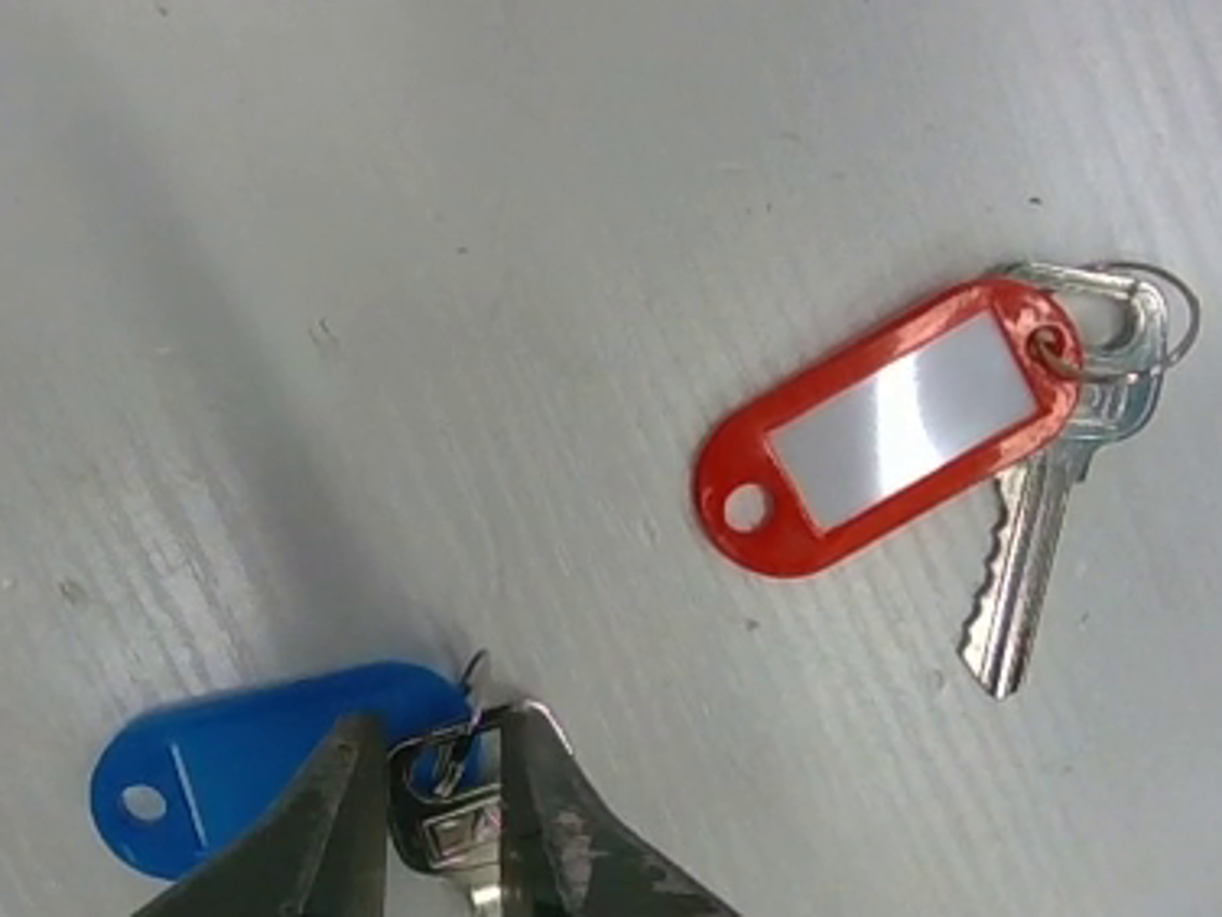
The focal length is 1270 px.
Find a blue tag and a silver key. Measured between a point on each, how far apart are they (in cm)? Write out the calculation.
Blue tag: pixel (225, 765), depth ≈ 15.5 cm
Silver key: pixel (450, 791), depth ≈ 15.8 cm
Gap in the image plane ≈ 2.8 cm
Depth gap = 15.8 - 15.5 = 0.3 cm
Straight-line distance = sqrt(gap in the image plane^2 + depth gap^2) = sqrt(2.8^2 + 0.3^2) = 2.8 cm
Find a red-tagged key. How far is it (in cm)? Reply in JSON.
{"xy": [895, 434], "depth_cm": 15.1}
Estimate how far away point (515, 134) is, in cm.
14.7
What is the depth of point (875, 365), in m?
0.150
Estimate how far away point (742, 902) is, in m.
0.163
